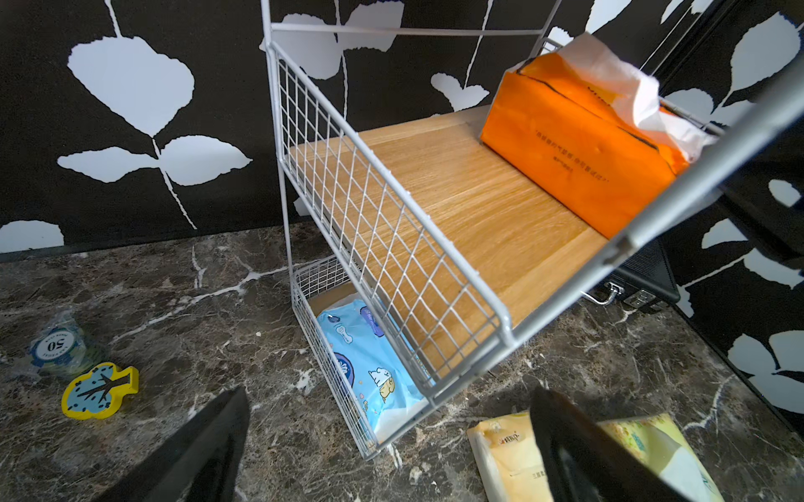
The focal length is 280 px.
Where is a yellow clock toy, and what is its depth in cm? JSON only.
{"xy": [99, 391], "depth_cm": 28.5}
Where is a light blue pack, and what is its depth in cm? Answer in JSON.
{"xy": [369, 361], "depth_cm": 31.5}
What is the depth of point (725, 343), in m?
0.577
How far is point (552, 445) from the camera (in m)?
0.083
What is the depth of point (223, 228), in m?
0.455
